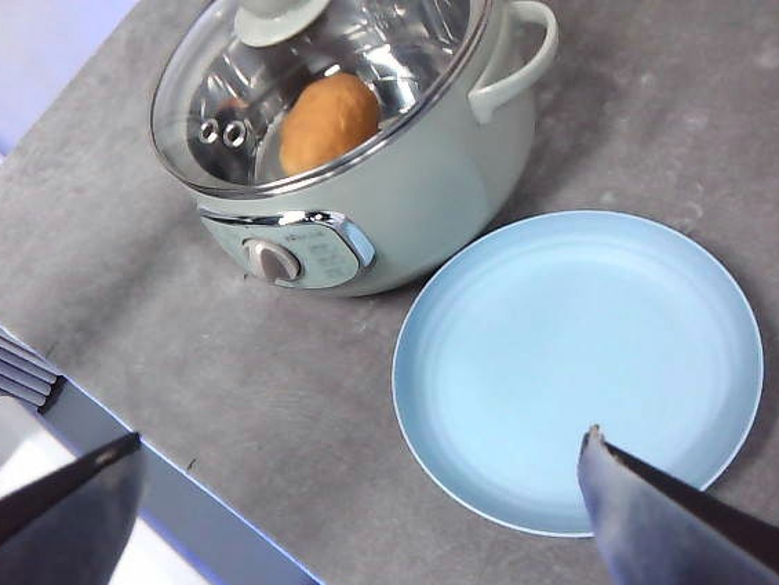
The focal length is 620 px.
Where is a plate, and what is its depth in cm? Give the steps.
Pixel: (575, 364)
Opposite edges: (405, 439), (747, 299)
Span in the image = sqrt((747 - 405)**2 + (439 - 299)**2) = 370 px
Physical span ~ 20.1 cm
Distance = focal length * physical span / span in the image = 620 * 20.1 / 370 = 33.7 cm
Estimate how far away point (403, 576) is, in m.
0.358
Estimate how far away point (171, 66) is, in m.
0.457
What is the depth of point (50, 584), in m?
0.096
